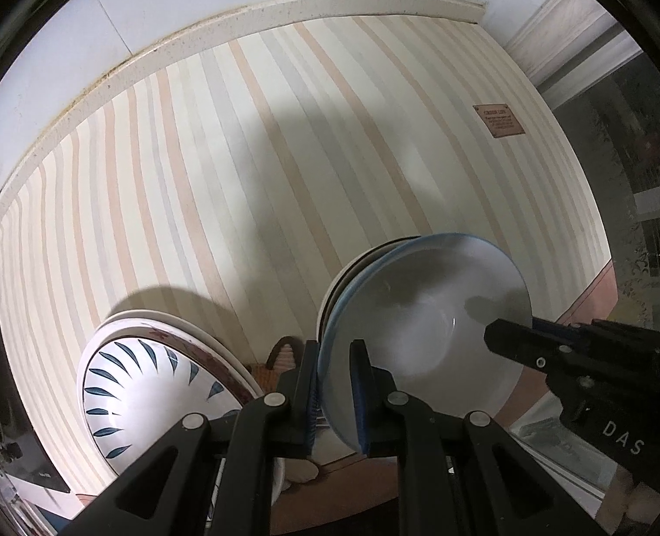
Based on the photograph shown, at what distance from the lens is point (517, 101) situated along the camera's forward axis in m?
0.263

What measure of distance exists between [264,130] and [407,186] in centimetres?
14.0

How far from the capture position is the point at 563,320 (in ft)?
0.790

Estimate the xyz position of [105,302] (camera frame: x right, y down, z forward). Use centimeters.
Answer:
(-22.1, 3.1, 19.4)

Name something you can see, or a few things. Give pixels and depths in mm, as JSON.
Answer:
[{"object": "table", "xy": [252, 165], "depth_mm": 215}]

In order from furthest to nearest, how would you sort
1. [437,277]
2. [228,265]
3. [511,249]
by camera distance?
[511,249], [228,265], [437,277]

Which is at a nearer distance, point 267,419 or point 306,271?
point 267,419

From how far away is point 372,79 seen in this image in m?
0.235

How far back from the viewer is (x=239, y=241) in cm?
21.0

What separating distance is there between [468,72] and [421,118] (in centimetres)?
14.4

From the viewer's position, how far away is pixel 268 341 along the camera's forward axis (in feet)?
0.679

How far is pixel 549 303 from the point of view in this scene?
239mm

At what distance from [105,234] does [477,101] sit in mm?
447

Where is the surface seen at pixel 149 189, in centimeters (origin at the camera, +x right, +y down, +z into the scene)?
(-17.1, -7.6, 20.5)

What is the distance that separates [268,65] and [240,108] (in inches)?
2.62

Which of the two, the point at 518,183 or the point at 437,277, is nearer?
the point at 437,277

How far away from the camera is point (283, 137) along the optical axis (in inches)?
8.65

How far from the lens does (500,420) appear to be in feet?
0.725
